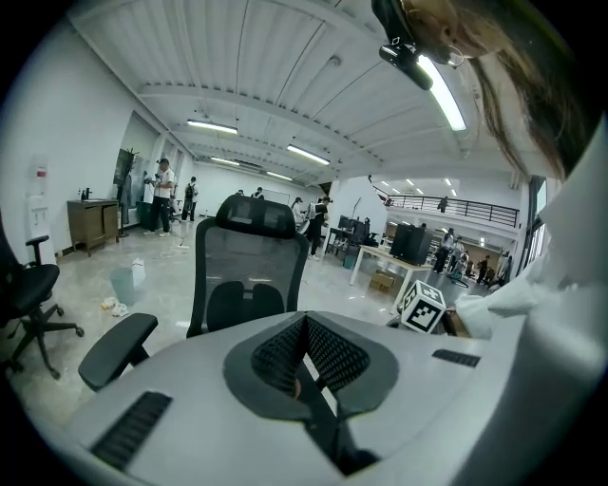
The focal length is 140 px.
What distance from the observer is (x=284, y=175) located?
16.524 feet

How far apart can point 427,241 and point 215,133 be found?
543.5 cm

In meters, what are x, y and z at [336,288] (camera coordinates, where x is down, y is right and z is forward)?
(0.798, 0.551, 2.354)

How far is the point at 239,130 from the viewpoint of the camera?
10.240ft

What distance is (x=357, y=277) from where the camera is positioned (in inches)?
119.26

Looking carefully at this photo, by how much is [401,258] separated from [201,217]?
6044 mm

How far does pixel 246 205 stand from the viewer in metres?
0.61

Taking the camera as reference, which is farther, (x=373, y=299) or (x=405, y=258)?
(x=373, y=299)

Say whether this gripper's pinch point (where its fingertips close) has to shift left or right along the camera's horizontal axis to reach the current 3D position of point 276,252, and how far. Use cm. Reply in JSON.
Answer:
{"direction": "left", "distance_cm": 13.8}

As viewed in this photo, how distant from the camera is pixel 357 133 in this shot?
2.45 metres

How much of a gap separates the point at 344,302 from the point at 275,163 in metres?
5.02

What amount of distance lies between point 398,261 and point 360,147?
2762mm

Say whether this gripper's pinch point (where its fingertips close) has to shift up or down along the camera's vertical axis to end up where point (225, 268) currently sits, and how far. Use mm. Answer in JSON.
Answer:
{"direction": "down", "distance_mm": 61}

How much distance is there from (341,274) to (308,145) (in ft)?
11.44

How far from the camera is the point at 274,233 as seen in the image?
2.160 feet

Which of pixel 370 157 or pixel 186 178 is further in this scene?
pixel 186 178

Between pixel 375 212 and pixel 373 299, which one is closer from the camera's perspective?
pixel 373 299

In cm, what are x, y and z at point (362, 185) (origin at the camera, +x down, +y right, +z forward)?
(-194.9, 201.0, 460.1)

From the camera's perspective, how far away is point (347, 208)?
464.9cm

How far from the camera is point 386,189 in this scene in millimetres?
4813

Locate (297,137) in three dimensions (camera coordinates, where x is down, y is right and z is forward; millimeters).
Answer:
(-2664, -169, 3179)

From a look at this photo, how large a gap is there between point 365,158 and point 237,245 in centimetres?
370.4

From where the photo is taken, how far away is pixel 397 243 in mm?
1869

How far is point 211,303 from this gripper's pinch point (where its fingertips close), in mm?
578

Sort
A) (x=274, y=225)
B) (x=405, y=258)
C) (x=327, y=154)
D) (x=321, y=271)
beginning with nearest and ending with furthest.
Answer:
(x=274, y=225), (x=405, y=258), (x=321, y=271), (x=327, y=154)

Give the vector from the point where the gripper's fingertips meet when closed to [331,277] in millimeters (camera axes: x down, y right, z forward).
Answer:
(662, 516, 2646)

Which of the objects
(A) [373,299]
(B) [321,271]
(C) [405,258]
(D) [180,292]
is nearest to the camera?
(D) [180,292]
